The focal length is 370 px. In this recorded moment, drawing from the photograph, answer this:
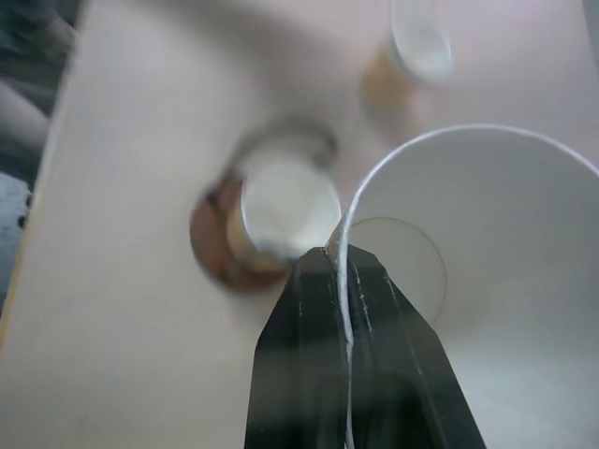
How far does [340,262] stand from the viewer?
76 millimetres

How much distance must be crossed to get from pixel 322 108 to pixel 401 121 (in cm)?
11.0

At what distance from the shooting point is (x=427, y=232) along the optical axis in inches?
5.71

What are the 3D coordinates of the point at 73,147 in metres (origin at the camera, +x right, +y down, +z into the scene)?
(-0.177, -0.062, 0.292)

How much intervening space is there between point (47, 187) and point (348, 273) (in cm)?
28.9

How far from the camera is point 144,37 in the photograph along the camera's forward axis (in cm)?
33.9

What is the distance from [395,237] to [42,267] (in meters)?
0.26

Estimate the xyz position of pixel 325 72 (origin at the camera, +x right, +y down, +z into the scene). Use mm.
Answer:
(35, -172, 418)

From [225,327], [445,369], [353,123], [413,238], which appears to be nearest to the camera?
[445,369]

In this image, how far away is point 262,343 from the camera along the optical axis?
2.50 inches

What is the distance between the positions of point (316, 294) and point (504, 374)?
9.6 cm

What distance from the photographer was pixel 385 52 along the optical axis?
0.36 metres

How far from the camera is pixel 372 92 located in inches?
16.42

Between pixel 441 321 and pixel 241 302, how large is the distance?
0.19 m

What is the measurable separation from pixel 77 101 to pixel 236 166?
0.461 ft

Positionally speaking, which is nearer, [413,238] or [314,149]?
[413,238]

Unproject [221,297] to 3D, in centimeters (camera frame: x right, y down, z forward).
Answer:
(-6.1, 6.1, 30.6)

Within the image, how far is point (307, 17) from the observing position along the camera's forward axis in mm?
428

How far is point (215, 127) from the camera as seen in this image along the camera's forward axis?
0.34 metres

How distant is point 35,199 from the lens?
27.4 cm

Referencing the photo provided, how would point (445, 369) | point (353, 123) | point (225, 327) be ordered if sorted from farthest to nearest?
1. point (353, 123)
2. point (225, 327)
3. point (445, 369)

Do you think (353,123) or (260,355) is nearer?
(260,355)

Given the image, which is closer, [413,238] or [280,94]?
[413,238]
